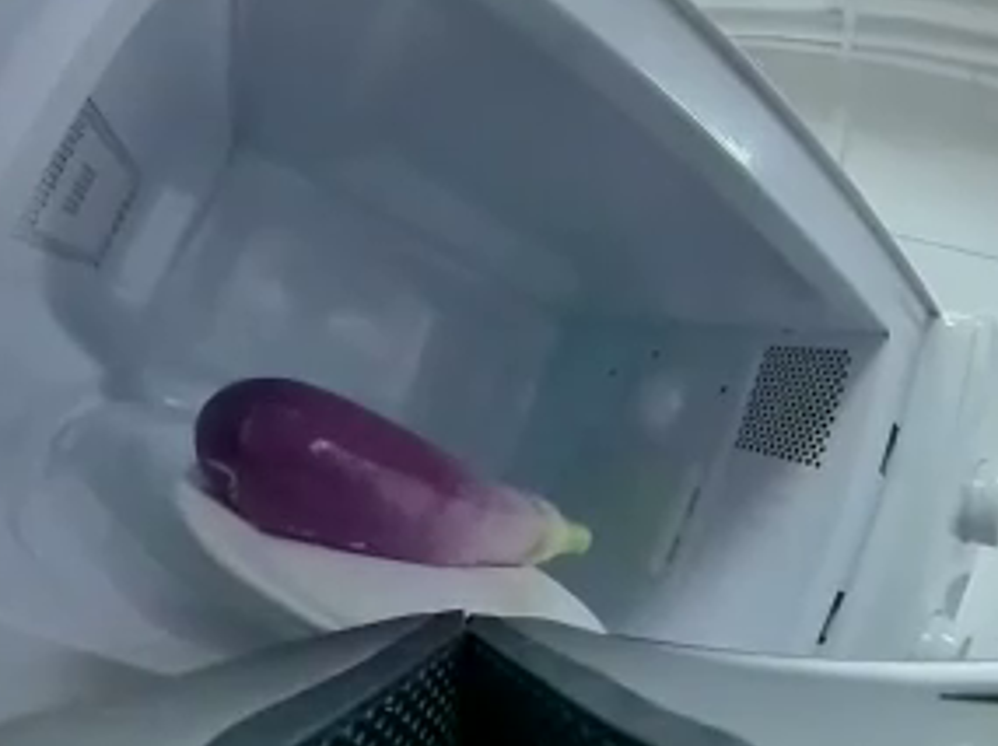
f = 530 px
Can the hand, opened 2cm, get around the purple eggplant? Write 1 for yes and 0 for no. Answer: 0
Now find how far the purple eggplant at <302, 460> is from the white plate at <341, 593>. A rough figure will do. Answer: About 4cm.
